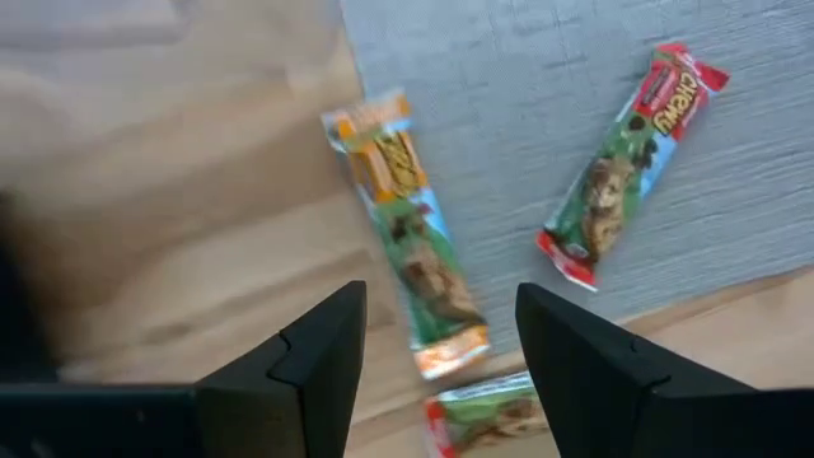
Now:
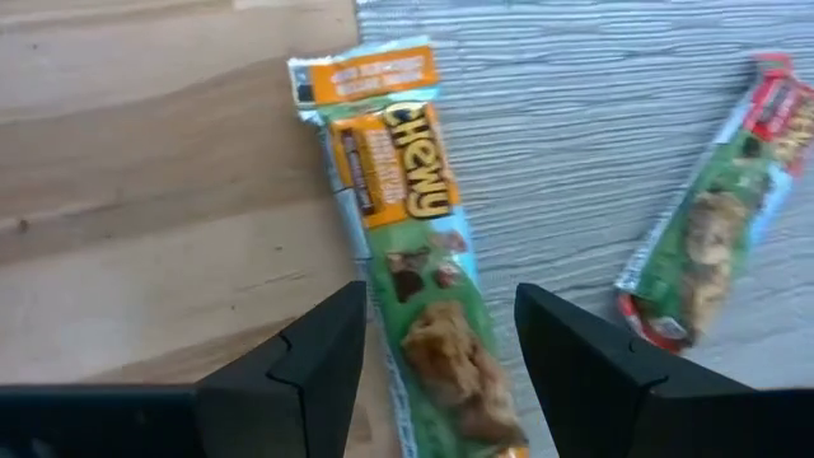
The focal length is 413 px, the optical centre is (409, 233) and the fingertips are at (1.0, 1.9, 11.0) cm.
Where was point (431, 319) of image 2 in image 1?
[414, 252]
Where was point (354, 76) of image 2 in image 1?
[360, 119]
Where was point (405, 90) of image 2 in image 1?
[389, 123]
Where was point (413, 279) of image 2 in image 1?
[402, 231]
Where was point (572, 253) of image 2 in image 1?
[515, 207]
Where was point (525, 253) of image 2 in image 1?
[482, 210]
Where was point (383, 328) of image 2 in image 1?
[387, 258]
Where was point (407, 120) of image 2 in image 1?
[390, 142]
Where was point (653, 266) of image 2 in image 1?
[564, 211]
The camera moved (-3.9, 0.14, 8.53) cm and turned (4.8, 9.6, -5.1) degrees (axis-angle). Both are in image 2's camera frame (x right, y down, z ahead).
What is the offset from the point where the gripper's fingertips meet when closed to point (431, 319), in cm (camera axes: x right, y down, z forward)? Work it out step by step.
Match in image 1: (414, 252)
Lens distortion: small
Corrected for the turn = (414, 252) rotated by (-4.8, -9.6, 5.1) degrees = (341, 285)
Disparity in x = 341 - 431 = -90 px
Pixels from centre = 341 - 409 = -68 px
Depth = (focal length * move right - pixels from centre * move ahead) / disparity = (413 * (-3.9) - (-68) * 8.53) / (-90) = (-1610.7 - (-580.04)) / (-90) = -1030.66 / (-90) = 11.5 cm
Right of the camera = (x - centre x) * depth / focal length = (431 - 409) * 11.5 / 413 = 0.6 cm
Down from the camera = (y - centre y) * depth / focal length = (319 - 233) * 11.5 / 413 = 2.4 cm
Offset = (right, down, depth) - fingertips = (0.6, 2.4, 11.5) - (1.0, 1.9, 11.0) = (-0.4, 0.5, 0.5) cm
Would closing now pinch that exact spot? yes
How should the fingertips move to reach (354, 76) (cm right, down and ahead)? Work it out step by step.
Match in image 1: (360, 119)
Lens distortion: small
Corrected for the turn = (360, 119) rotated by (-4.8, -9.6, 5.1) degrees = (299, 145)
Disparity in y = 145 - 76 = 69 px
Pixels from centre = 145 - 233 = -88 px
Depth = (focal length * move down - pixels from centre * move ahead) / disparity = (413 * 0.14 - (-88) * 8.53) / 69 = (57.82 - (-750.64)) / 69 = 808.46 / 69 = 11.7 cm
Right of the camera = (x - centre x) * depth / focal length = (354 - 409) * 11.7 / 413 = -1.6 cm
Down from the camera = (y - centre y) * depth / focal length = (76 - 233) * 11.7 / 413 = -4.4 cm
Offset = (right, down, depth) - fingertips = (-1.6, -4.4, 11.7) - (1.0, 1.9, 11.0) = (-2.6, -6.3, 0.7) cm
Would closing now pinch that exact spot? no
